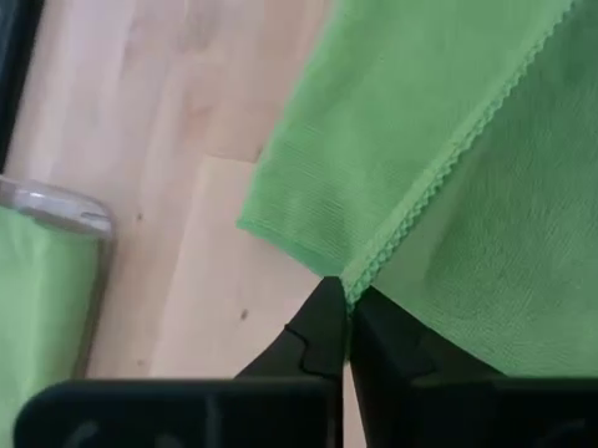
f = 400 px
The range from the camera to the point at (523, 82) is 15 cm.
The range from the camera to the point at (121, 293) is 26 cm.
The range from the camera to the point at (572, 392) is 3 cm.
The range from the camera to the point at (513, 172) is 15 cm.
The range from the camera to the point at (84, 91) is 30 cm.
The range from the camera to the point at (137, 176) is 27 cm.
